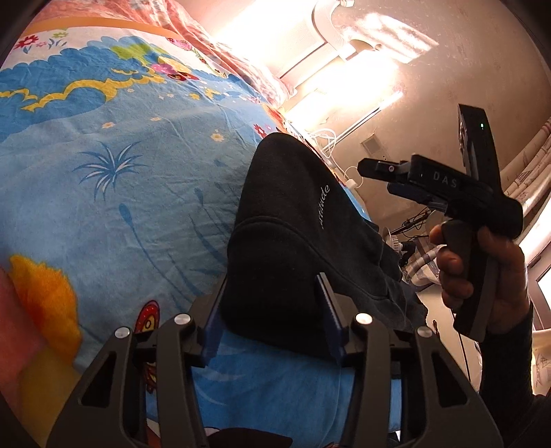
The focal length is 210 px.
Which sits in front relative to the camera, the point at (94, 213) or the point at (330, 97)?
the point at (94, 213)

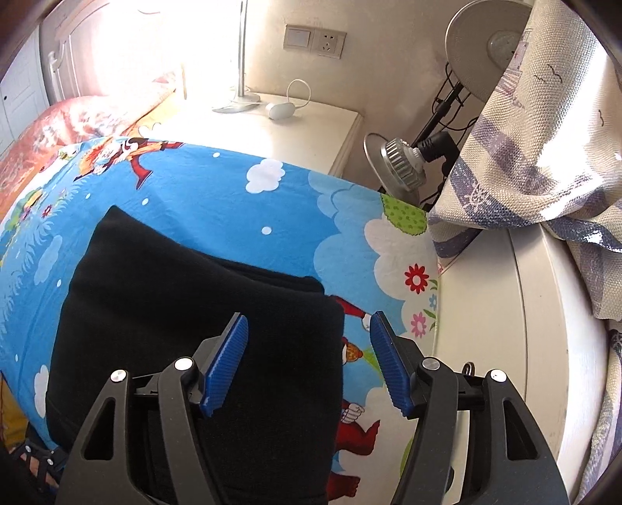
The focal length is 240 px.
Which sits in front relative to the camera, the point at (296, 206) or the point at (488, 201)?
the point at (488, 201)

